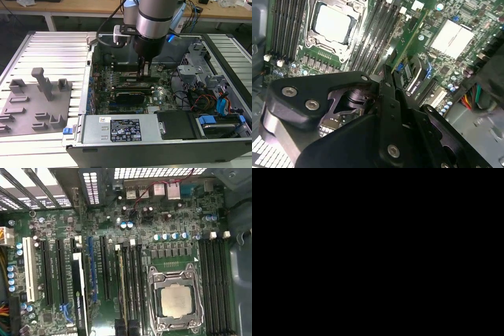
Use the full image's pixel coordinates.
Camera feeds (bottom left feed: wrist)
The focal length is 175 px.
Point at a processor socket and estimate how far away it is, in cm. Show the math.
Location: (176, 300)
Opposite edges: (171, 271), (178, 329)
Apparent size = sqrt((178 - 171)^2 + (329 - 271)^2) = 58 px
Physical size: about 8.3 cm
Distance from the camera = focal length * physical size / apparent size = 175 * 8.3 / 58 = 25.0 cm
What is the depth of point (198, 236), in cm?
24.9
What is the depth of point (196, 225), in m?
0.257
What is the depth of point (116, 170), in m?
0.193
